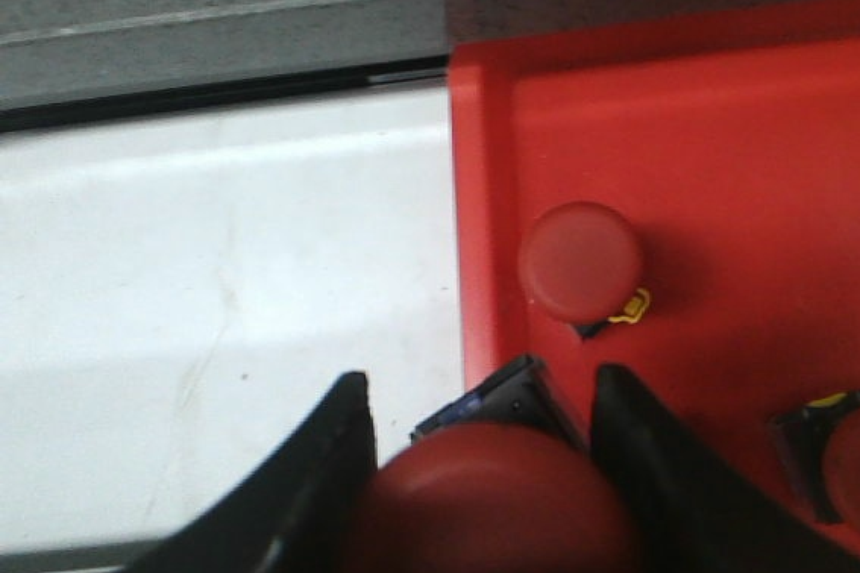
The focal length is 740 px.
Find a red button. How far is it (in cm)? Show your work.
Position in the image: (493, 505)
Edge pixels: (358, 513), (627, 513)
Apparent span = 627 − 358 = 269 px
Actual span ≈ 3.2 cm
Depth = focal length × actual span / apparent span = 740 × 3.2 / 269 = 8.8 cm
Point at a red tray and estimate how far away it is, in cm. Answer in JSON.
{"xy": [789, 135], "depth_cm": 30.4}
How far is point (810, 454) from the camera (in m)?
0.24
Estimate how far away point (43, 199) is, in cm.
33.7
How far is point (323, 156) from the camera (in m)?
0.33
